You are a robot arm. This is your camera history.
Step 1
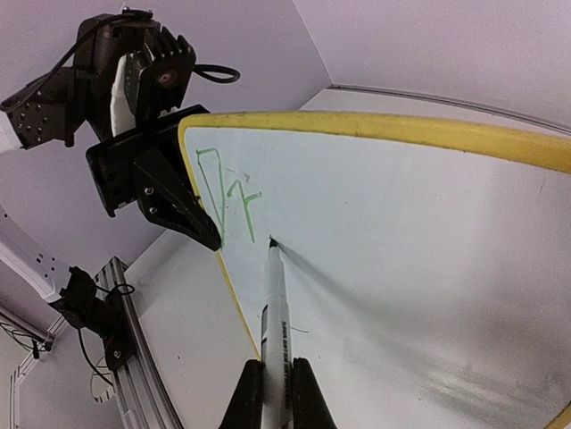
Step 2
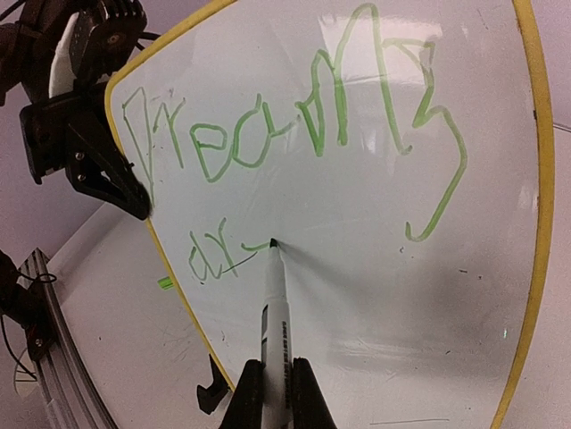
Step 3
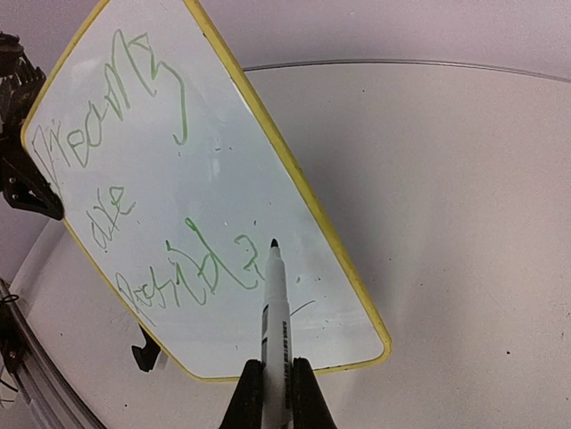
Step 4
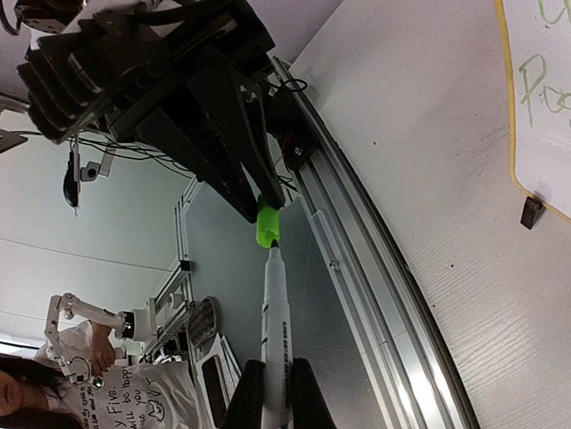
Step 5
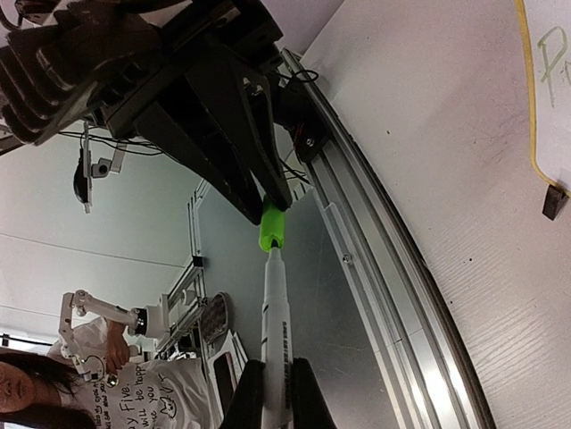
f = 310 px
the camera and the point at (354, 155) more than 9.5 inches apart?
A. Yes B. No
A.
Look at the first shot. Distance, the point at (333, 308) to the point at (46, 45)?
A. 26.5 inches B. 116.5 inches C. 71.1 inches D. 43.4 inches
A.
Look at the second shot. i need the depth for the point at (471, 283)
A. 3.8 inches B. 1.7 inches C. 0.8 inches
A.
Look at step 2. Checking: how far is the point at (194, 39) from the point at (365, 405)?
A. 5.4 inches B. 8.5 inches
B.
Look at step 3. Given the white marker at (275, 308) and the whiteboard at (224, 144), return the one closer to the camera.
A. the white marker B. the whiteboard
A.
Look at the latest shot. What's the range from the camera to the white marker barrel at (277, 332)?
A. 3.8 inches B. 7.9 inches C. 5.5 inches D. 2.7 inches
A.
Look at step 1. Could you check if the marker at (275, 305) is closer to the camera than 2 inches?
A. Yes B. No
B.
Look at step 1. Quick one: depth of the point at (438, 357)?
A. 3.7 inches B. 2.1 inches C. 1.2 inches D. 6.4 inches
A.
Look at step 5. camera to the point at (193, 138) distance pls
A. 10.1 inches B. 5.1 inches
B.
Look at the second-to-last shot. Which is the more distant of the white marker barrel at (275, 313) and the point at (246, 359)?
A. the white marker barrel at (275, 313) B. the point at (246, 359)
B.
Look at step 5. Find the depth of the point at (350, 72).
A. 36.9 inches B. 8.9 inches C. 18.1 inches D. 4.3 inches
C.
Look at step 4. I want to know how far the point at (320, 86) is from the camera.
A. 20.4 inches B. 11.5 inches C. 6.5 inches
A.
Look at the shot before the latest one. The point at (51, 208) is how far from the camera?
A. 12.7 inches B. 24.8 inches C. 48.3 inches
C.
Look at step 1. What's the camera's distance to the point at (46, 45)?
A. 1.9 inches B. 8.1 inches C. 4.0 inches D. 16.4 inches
D.
